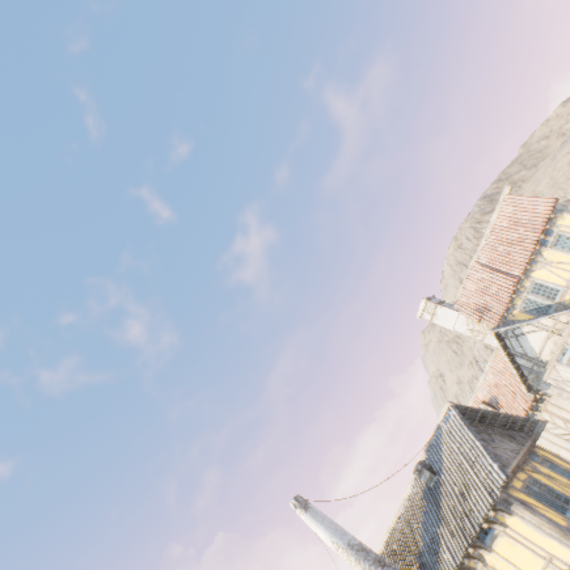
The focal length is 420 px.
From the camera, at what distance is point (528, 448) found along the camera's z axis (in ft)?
56.7

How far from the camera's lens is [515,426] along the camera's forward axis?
59.5 ft

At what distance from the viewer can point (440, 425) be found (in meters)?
17.4

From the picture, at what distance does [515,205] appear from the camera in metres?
24.8

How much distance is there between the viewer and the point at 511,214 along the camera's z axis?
24.8 metres

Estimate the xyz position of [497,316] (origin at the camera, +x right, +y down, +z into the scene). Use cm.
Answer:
(1137, 192, 2359)

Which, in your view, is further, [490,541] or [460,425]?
[460,425]

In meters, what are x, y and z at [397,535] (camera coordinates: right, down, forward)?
(5.02, 11.19, 17.90)

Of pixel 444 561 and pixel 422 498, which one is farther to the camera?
pixel 422 498

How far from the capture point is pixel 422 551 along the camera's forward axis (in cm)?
1564

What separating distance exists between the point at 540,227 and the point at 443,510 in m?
14.9

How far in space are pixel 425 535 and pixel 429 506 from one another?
1.09m

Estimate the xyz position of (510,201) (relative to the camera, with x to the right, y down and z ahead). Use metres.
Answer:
(12.44, -4.38, 25.21)

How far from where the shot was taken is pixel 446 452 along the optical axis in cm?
1633

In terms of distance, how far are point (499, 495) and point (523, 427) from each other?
5820 mm

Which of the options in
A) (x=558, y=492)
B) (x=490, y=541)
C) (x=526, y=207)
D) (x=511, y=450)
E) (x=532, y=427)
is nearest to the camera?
(x=490, y=541)

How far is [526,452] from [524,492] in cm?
326

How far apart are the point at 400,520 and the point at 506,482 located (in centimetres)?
598

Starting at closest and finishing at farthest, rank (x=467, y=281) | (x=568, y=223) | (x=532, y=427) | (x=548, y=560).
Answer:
(x=548, y=560) → (x=532, y=427) → (x=568, y=223) → (x=467, y=281)

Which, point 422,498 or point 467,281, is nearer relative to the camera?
point 422,498

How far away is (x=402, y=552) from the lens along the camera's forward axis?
55.6ft

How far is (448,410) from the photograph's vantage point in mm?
17144

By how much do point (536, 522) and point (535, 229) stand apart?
1488cm
